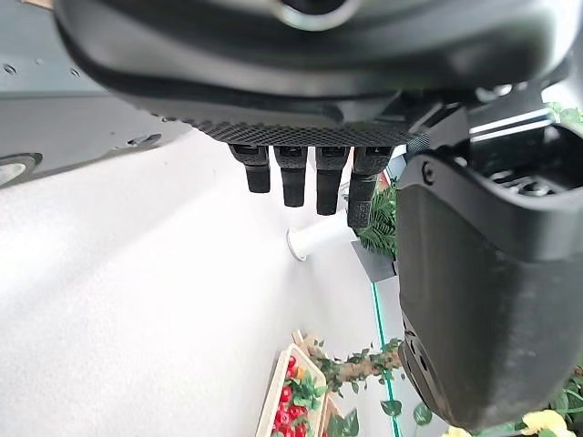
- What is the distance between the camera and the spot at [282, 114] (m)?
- 0.057 m.
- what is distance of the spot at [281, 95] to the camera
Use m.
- It's about 0.051 m away.
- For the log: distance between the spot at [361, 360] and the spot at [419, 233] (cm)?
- The distance is about 126.1 cm.
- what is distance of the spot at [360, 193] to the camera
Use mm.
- 165 mm, roughly.
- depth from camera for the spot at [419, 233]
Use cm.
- Maybe 6.8 cm.
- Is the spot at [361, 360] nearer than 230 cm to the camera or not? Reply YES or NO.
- YES
